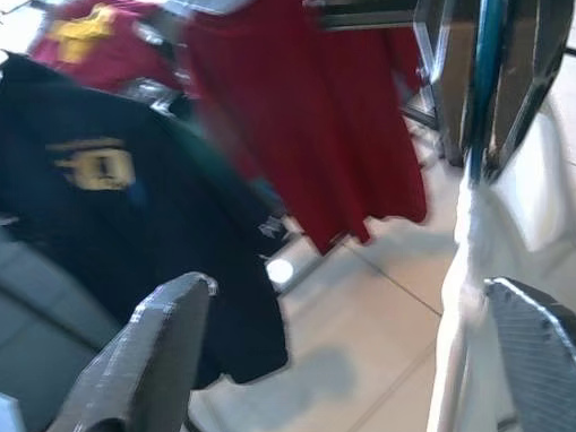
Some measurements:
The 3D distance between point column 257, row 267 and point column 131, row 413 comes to 733 mm.
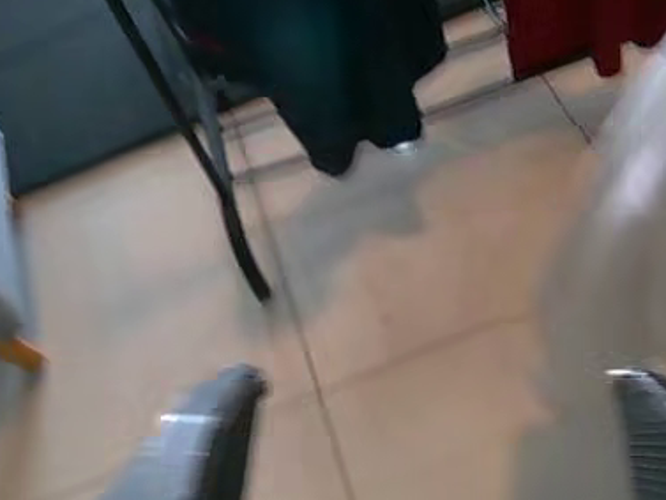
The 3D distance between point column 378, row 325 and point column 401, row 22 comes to 437 mm.
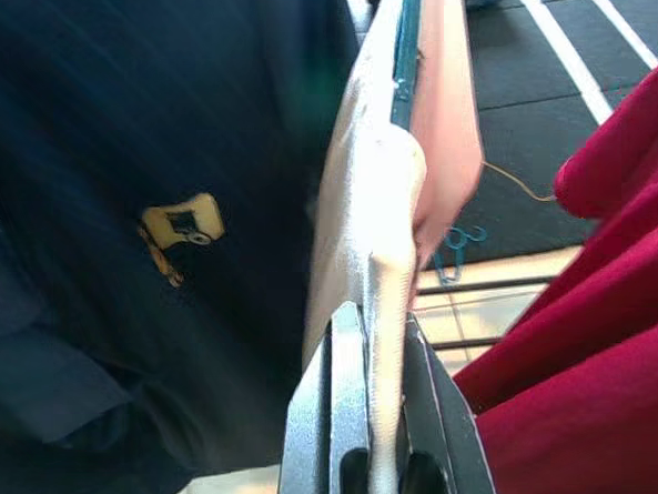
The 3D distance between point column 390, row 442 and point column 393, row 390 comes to 8 mm.
